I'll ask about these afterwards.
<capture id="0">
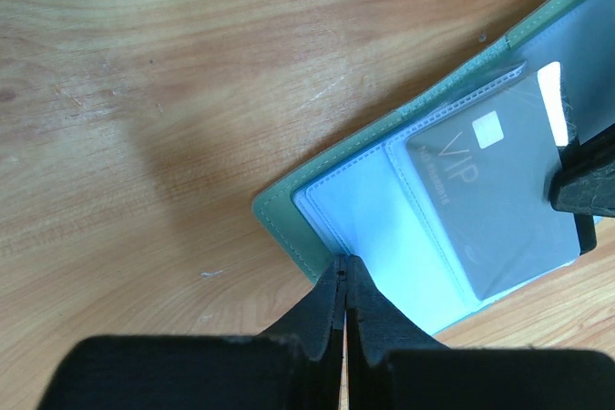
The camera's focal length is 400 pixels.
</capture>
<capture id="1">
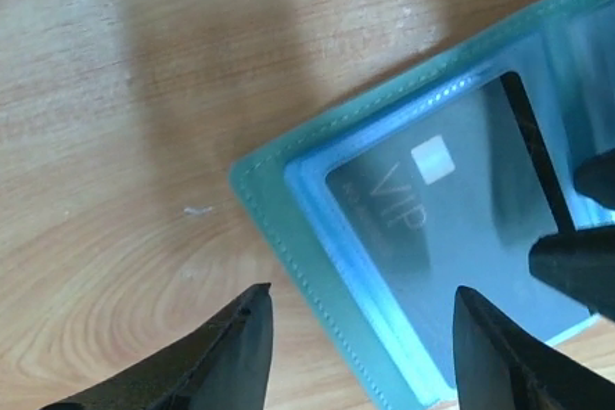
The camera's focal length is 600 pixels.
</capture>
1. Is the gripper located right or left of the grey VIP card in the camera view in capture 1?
left
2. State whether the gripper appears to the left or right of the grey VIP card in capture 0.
left
